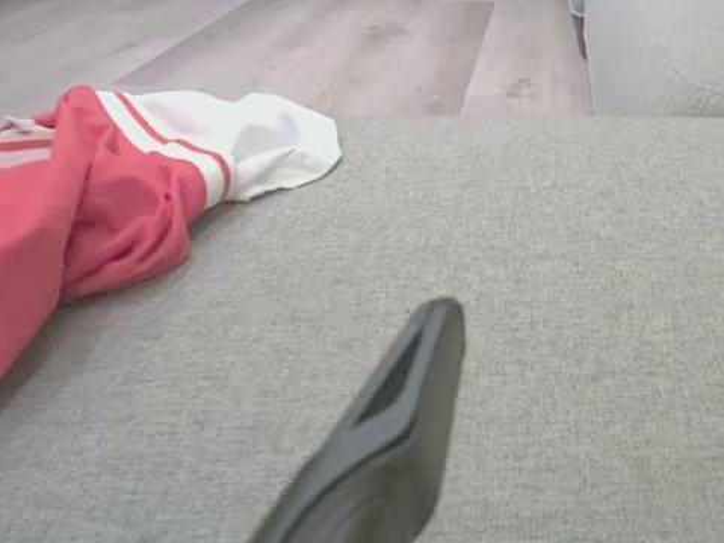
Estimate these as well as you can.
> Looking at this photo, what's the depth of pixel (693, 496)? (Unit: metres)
Approx. 0.181 m.
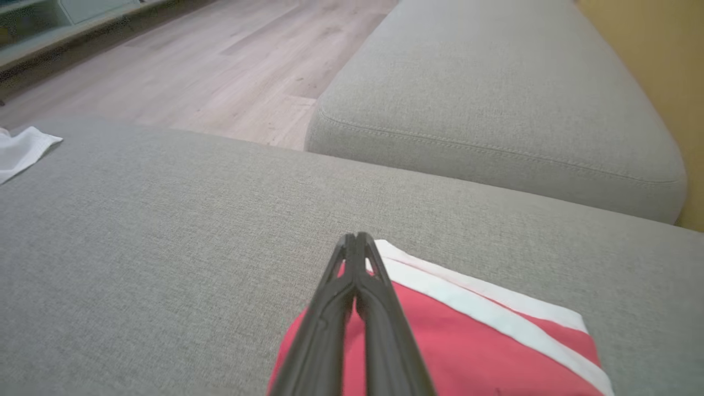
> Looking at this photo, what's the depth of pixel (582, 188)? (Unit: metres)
Approx. 0.347 m.
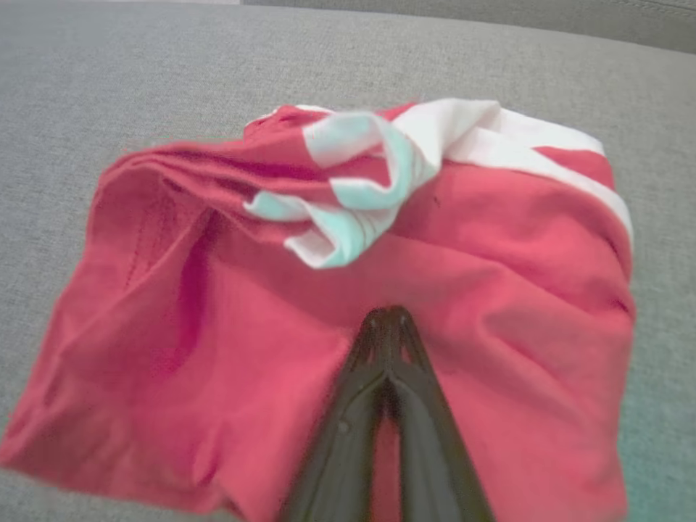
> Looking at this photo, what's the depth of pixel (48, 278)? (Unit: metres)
Approx. 0.156 m.
